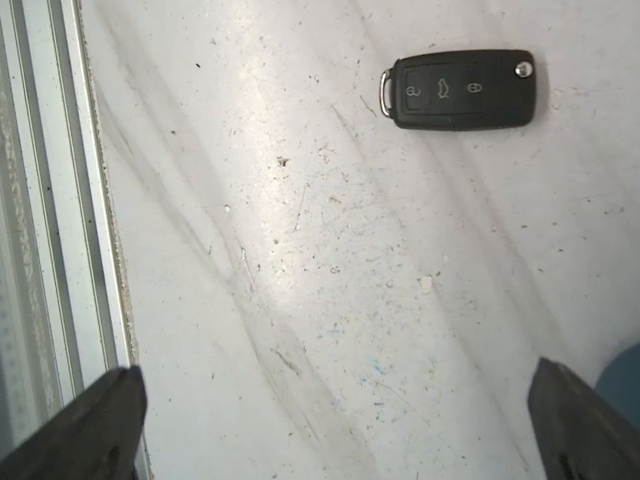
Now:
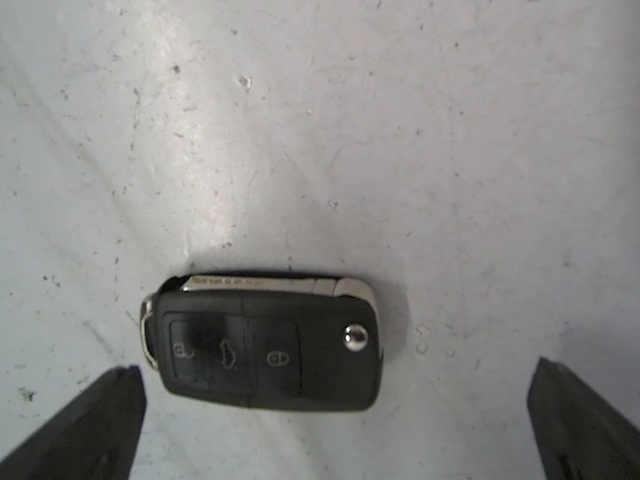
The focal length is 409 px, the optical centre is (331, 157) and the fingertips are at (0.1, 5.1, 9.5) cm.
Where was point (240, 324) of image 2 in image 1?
[452, 68]
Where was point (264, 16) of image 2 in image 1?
out of view
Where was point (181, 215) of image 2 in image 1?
[404, 28]
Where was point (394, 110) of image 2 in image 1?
out of view
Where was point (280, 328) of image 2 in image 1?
[477, 68]
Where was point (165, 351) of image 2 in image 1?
[400, 94]
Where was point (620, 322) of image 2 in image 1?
out of view
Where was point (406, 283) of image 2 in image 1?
[547, 61]
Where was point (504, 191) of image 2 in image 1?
out of view
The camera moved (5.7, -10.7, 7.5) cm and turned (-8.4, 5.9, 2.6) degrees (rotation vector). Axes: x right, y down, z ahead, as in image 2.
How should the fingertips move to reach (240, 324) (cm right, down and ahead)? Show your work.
In image 1: (452, 68)
Lens distortion: small
Corrected for the turn = (452, 68) rotated by (8.4, -5.9, -2.6) degrees = (406, 1)
Disparity in y = 1 - 324 = -323 px
Pixels from centre = 1 - 157 = -156 px
Depth = (focal length * move down - pixels from centre * move ahead) / disparity = (409 * (-10.7) - (-156) * 7.5) / (-323) = (-4376.3 - (-1170)) / (-323) = -3206.3 / (-323) = 9.9 cm
Right of the camera ≈ -2.2 cm
Down from the camera ≈ 3.8 cm
Offset = (right, down, depth) - fingertips = (-2.2, 3.8, 9.9) - (0.1, 5.1, 9.5) = (-2.3, -1.3, 0.4) cm
Between the fingers? maybe
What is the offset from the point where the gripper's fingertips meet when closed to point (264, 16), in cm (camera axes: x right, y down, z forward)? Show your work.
In image 1: out of view, so can't triangulate
Estimated depth ≈ 10.5 cm
Right of the camera ≈ -1.7 cm
Down from the camera ≈ -3.4 cm
Offset = (right, down, depth) - fingertips = (-1.7, -3.4, 10.5) - (0.1, 5.1, 9.5) = (-1.8, -8.5, 1.0) cm
Between the fingers? no
